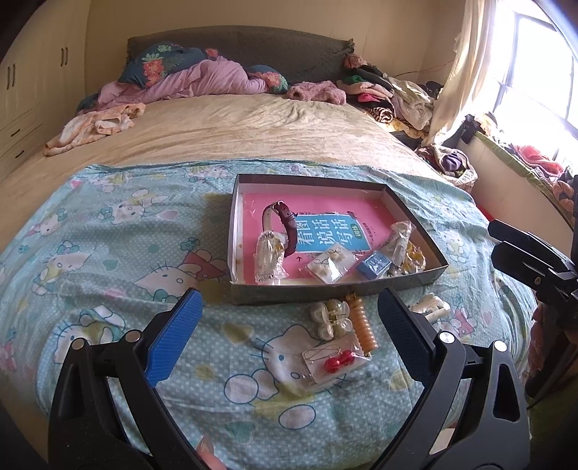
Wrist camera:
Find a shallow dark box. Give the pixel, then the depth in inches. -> (412, 280), 10 inches
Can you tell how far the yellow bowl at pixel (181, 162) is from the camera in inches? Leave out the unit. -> No yellow bowl in this image.
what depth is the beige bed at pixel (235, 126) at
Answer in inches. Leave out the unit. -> 27
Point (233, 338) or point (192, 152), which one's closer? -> point (233, 338)
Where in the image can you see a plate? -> No plate in view.
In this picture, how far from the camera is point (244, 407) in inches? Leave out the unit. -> 6
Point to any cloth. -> (108, 253)
